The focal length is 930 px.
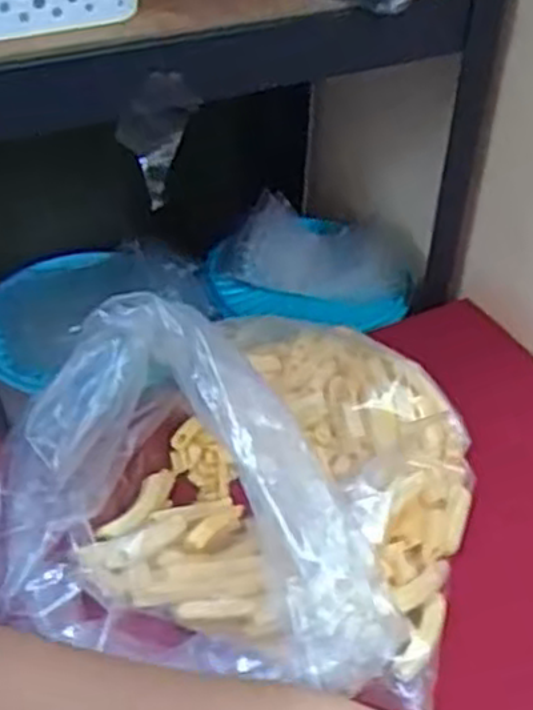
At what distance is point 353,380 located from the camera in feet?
2.500

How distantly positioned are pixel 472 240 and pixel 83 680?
57.1 centimetres

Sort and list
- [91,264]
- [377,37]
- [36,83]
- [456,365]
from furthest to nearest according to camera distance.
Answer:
[91,264], [456,365], [377,37], [36,83]

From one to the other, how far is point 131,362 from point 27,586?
152 millimetres

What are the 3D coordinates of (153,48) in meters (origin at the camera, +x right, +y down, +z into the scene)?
(-0.070, -0.193, 0.600)

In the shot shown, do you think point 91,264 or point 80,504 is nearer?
point 80,504

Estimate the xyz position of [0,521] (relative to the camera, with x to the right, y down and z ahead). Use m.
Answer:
(-0.168, 0.106, 0.601)

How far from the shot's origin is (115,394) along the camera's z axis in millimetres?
613

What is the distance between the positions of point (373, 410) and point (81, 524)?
23.2 cm

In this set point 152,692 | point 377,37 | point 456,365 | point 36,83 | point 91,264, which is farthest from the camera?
point 91,264

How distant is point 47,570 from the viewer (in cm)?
58.2

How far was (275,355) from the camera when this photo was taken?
754 mm

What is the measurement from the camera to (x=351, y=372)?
77.5 cm

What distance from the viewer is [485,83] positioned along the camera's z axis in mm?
777

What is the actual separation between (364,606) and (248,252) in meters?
0.432

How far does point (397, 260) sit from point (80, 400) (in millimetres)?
438

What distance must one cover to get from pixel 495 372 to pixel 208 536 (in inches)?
12.12

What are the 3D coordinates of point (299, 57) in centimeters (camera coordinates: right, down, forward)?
(2.4, -20.7, 65.4)

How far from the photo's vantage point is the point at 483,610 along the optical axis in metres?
0.758

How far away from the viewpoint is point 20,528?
592 millimetres

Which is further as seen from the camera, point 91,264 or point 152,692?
point 91,264

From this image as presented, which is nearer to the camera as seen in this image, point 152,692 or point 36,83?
point 152,692

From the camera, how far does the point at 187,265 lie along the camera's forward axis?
906 millimetres
